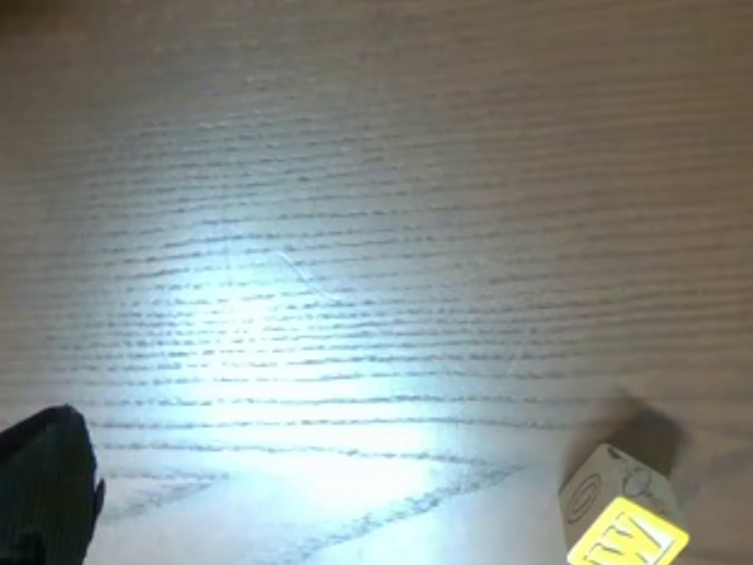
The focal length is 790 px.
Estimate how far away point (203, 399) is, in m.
0.274
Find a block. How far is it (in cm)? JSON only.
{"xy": [623, 522], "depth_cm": 25.0}
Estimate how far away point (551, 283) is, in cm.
26.2
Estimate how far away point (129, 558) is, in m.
0.290
